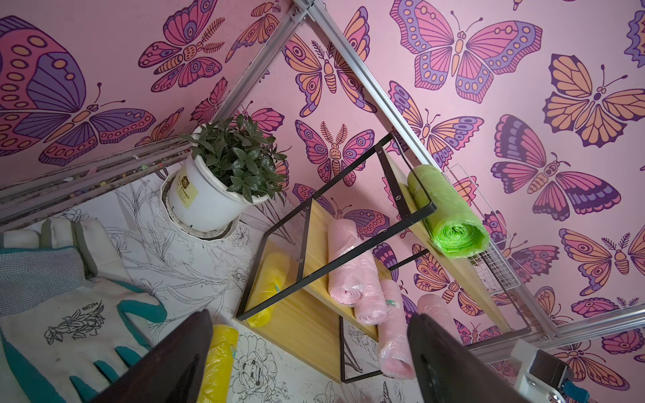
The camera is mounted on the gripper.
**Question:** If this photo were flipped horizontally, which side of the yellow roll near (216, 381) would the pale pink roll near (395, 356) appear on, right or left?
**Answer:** left

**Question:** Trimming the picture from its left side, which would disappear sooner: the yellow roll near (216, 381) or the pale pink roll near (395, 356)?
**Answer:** the yellow roll

